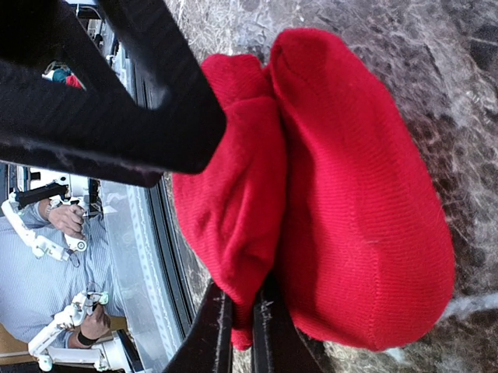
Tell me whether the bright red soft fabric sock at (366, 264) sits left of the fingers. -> no
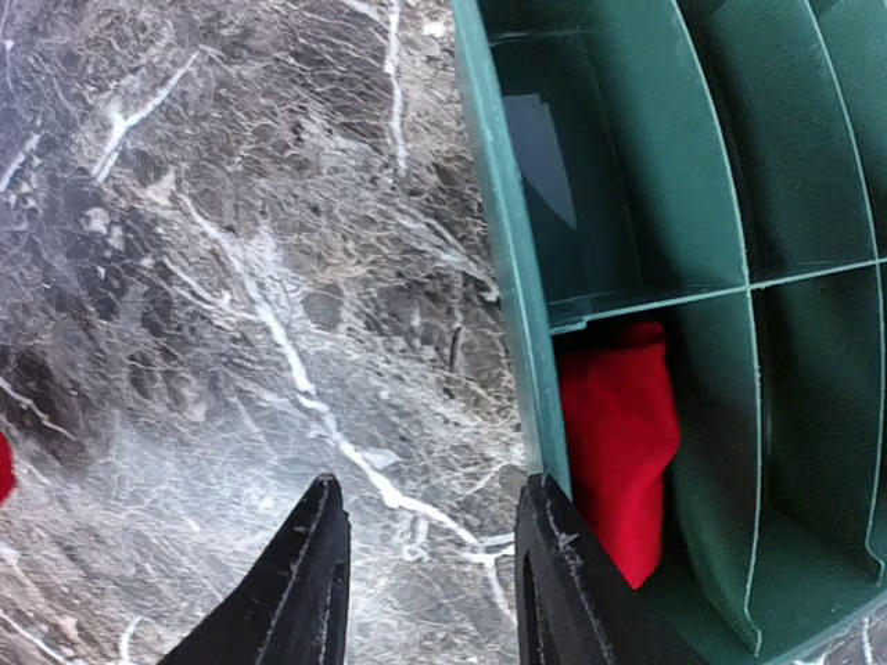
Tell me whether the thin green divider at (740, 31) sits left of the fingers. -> no
